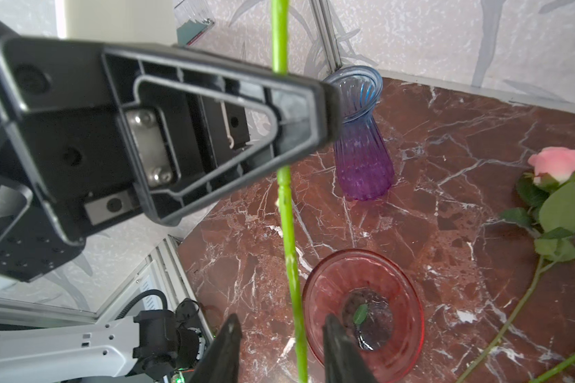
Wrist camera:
**Question:** Is the purple vase located at (363, 161) right of the gripper or left of it?
**Answer:** Right

**Question:** How far in front of the end effector tip, along its axis, is the leafy stem located at (540, 262)? [centimeters]
**Answer:** Around 17.1 cm

**Question:** What advance is still needed to bring the fingertips level with the purple vase located at (363, 161)? [centimeters]
**Answer:** Around 30.0 cm

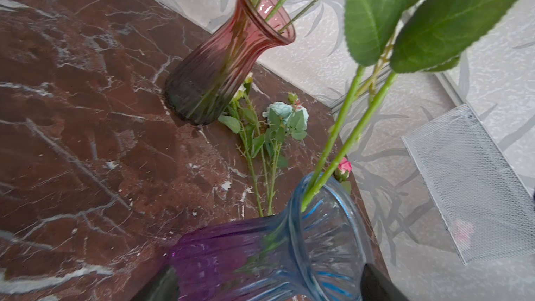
**Question:** Is the stem located at (327, 174) right of the gripper or left of it?
**Answer:** Right

**Question:** How far in front of the end effector tip, along its axis, is the reddish vase located at (207, 77)? [centimeters]
**Answer:** Around 29.8 cm

**Question:** What advance is still needed to bring the fingertips level with the purple vase located at (245, 264)? [centimeters]
**Answer:** Around 8.2 cm

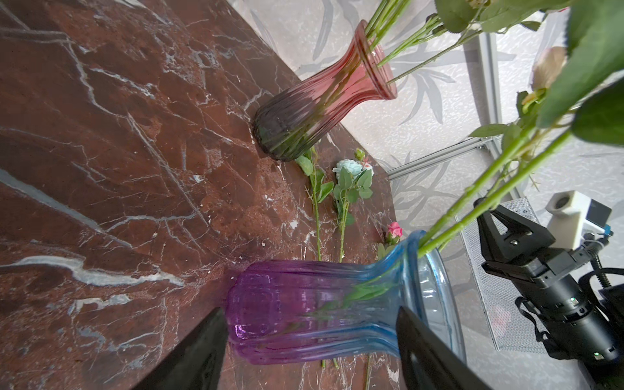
**Question:** Is the stem located at (492, 199) right of the gripper or left of it?
**Answer:** Right

**Question:** How far in front of the end effector tip, along its axis, is the reddish vase located at (302, 112)? [centimeters]
**Answer:** Around 28.2 cm

**Question:** What advance is still needed to bring the fingertips level with the stem located at (492, 199)? [centimeters]
**Answer:** Around 5.4 cm

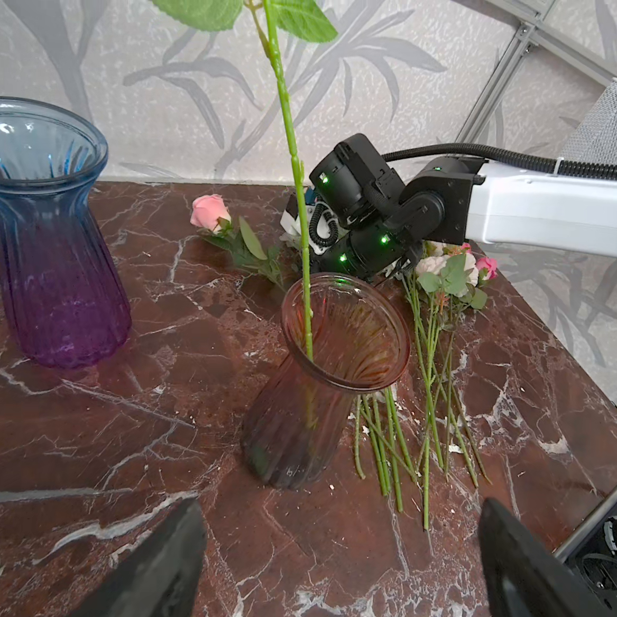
**Question:** Is the purple vase located at (20, 148) right of the gripper or left of it?
**Answer:** Left

**Question:** How far in front of the end effector tip, along its axis, is the red vase located at (295, 421)? [centimeters]
**Answer:** Around 17.4 cm

**Question:** What advance is still needed to bring the fingertips level with the purple vase located at (20, 148)? [centimeters]
**Answer:** Around 24.1 cm

